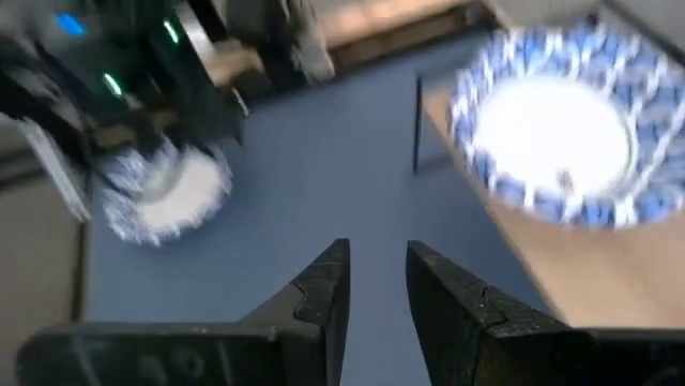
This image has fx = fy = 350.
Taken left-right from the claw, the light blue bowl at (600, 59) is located 22 centimeters right.
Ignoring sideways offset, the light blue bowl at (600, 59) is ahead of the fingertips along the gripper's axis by 24 centimeters.
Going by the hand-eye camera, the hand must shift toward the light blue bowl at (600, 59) up.
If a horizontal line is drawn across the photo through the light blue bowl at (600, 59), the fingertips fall below it.
